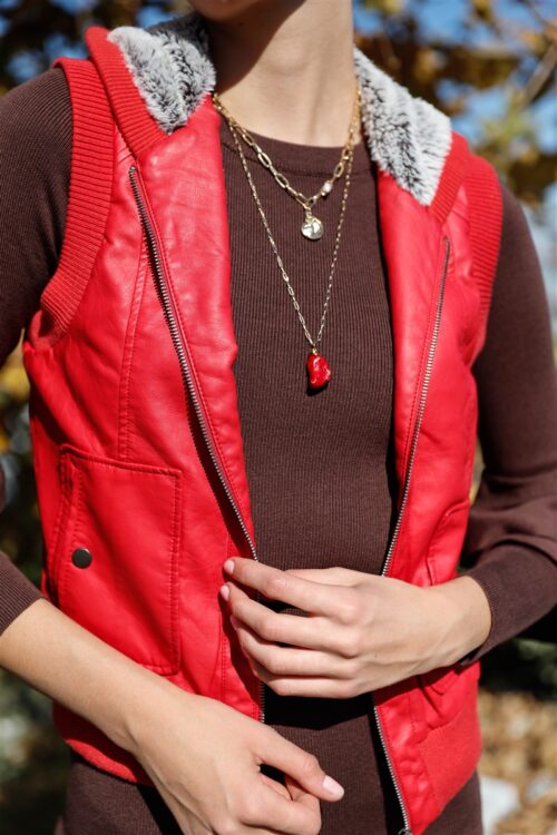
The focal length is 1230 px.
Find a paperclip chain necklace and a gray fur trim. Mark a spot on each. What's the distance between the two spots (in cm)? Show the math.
Paperclip chain necklace: at (314, 356), depth ~ 91.8 cm
Gray fur trim: at (382, 99), depth ~ 105.4 cm
Offset in the image plane ~ 23.6 cm
Depth offset = 105.4 - 91.8 = 13.6 cm
Distance = sqrt(offset in the image plane**2 + depth offset**2) = sqrt(23.6**2 + 13.6**2) = 27.2 cm
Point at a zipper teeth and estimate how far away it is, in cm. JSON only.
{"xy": [187, 371], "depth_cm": 86.6}
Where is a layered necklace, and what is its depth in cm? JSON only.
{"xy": [308, 225], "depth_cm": 96.7}
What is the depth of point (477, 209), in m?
1.049
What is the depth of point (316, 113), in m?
1.018
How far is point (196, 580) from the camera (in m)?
0.883
